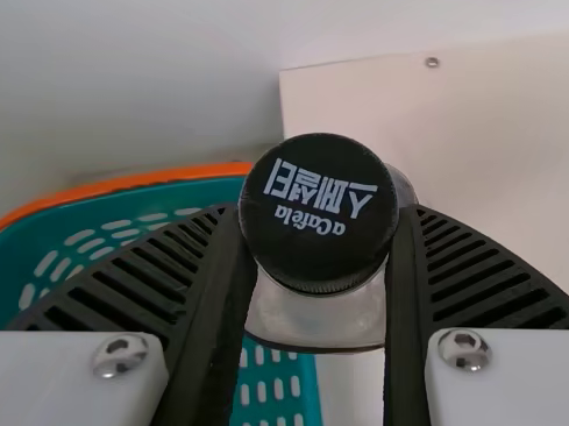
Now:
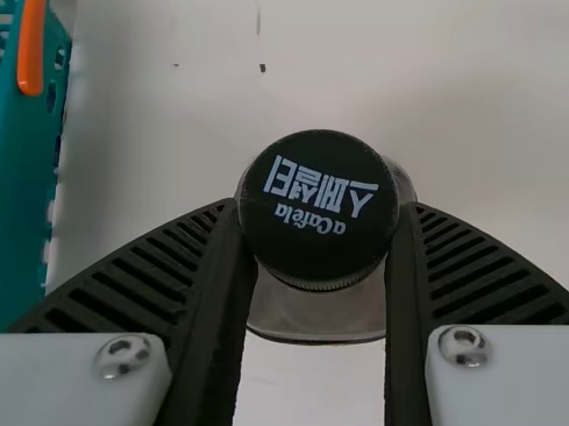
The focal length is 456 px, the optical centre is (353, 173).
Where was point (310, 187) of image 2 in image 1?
moved
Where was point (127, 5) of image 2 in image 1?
hidden
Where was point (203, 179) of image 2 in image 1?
hidden
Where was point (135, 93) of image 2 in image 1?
hidden
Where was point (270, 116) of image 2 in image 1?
hidden
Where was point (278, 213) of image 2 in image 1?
moved
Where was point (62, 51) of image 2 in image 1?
hidden
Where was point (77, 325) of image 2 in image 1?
on the gripper
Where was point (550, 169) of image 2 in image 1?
out of view
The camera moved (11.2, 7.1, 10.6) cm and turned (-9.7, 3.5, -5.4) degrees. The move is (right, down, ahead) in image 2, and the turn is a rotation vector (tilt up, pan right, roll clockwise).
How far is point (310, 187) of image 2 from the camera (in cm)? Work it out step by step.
Same point in image 1: it moved, so can't triangulate
Depth by eye ≈ 11.2 cm
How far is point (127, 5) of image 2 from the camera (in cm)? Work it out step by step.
Same point in image 1: hidden, so can't triangulate
Depth by eye ≈ 32.1 cm
